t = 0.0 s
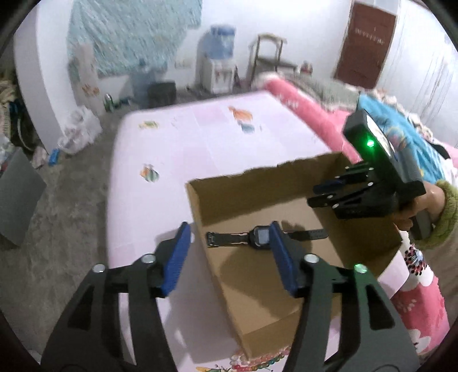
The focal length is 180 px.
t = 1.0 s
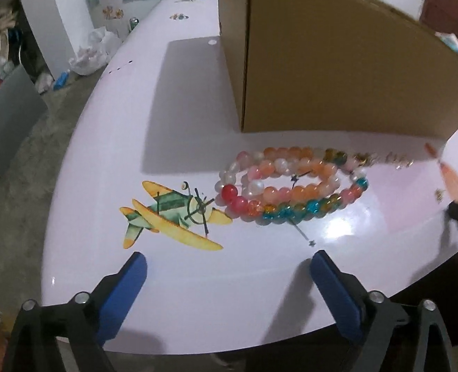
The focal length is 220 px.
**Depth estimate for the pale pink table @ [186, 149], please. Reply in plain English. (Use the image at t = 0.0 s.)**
In camera coordinates, the pale pink table @ [186, 149] has a depth of 41.8 cm.

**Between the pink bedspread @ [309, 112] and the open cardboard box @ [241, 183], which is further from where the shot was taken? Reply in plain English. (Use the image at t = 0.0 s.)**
From the camera's viewpoint, the farther of the open cardboard box @ [241, 183] and the pink bedspread @ [309, 112] is the pink bedspread.

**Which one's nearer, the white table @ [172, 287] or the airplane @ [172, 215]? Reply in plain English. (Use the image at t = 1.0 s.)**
From the camera's viewpoint, the closer of the white table @ [172, 287] and the airplane @ [172, 215] is the white table.

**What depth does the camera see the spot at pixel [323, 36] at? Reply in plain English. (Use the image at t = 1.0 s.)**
The spot at pixel [323, 36] sits 8.7 cm from the camera.

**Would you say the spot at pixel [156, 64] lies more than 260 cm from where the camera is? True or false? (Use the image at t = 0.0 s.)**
False.

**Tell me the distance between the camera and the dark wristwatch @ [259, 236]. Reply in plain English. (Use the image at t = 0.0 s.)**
The dark wristwatch @ [259, 236] is at a depth of 28.2 cm.

